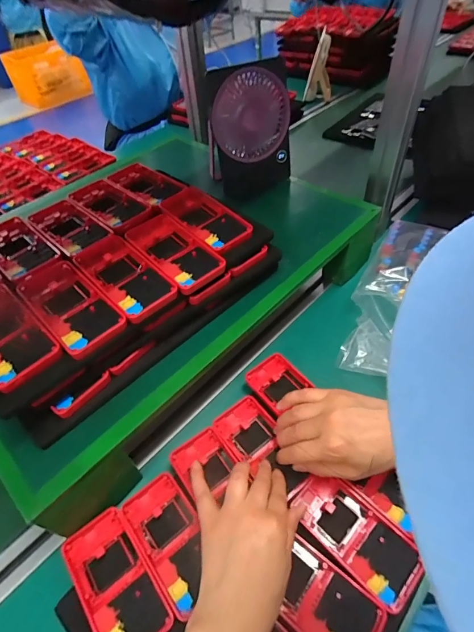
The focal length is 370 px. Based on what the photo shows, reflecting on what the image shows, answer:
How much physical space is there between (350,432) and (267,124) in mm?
527

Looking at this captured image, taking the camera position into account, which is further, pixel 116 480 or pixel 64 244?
pixel 64 244

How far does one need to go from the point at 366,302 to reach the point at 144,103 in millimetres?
1099

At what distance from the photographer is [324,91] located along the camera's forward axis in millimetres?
1231

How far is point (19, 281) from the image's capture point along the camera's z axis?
409mm

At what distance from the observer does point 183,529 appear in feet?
1.247

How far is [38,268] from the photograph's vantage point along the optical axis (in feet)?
1.368

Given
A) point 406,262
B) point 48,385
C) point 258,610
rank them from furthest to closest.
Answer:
point 406,262 → point 48,385 → point 258,610

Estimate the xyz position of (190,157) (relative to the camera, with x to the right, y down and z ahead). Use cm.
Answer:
(-10.3, -34.9, 80.6)

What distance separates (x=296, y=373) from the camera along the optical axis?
0.488 meters

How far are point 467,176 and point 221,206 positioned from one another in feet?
1.379

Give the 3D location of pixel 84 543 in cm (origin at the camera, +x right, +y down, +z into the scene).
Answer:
(-15.5, 23.1, 37.2)

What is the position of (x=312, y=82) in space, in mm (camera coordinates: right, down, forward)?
(245, -759, 1191)

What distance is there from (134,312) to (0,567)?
1.011 feet

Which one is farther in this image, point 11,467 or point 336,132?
point 336,132

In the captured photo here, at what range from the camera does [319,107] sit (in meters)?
1.196

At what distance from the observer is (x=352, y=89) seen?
4.424 feet

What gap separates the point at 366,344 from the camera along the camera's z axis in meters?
0.499

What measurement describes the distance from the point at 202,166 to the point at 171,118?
1.730 feet

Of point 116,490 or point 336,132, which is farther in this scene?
point 336,132

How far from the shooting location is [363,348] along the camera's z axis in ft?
1.643

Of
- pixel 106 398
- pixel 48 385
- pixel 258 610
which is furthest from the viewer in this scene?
pixel 106 398

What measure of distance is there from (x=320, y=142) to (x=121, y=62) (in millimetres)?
662
